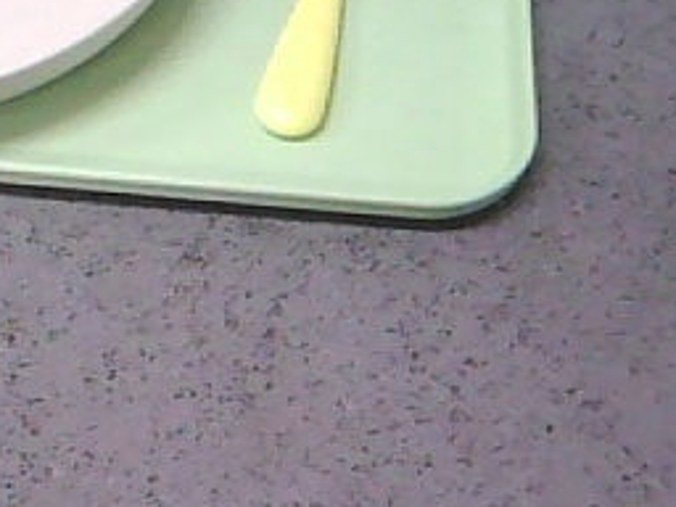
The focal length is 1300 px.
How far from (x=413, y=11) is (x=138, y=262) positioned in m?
0.141

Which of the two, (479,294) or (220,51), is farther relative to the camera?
(220,51)

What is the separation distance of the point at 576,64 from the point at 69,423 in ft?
0.695

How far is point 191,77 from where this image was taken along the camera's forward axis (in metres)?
0.428

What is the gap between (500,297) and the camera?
0.384 meters

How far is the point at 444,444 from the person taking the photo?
1.150ft

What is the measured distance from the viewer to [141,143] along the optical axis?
0.408 metres

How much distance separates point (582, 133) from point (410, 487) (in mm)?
144

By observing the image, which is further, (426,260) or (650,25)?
(650,25)

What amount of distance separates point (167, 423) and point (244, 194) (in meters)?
0.077

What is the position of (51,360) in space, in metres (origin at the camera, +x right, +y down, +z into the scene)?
(-0.080, 0.030, 0.356)

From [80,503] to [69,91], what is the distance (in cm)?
15.0

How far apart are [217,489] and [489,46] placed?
0.623 feet

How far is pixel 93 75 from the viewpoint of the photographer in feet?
1.392

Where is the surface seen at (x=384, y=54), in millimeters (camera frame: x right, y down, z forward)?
(15, -66, 442)

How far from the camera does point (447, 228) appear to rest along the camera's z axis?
0.399m

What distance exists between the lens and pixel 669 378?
1.218 ft

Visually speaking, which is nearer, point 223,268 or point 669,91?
point 223,268

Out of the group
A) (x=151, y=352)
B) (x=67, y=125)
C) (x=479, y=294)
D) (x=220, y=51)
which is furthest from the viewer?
(x=220, y=51)

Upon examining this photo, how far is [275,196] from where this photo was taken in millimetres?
386

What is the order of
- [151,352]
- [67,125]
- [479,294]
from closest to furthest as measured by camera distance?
[151,352] < [479,294] < [67,125]

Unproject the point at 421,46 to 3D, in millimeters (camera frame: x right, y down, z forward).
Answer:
(27, -69, 446)

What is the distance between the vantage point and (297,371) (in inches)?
14.20
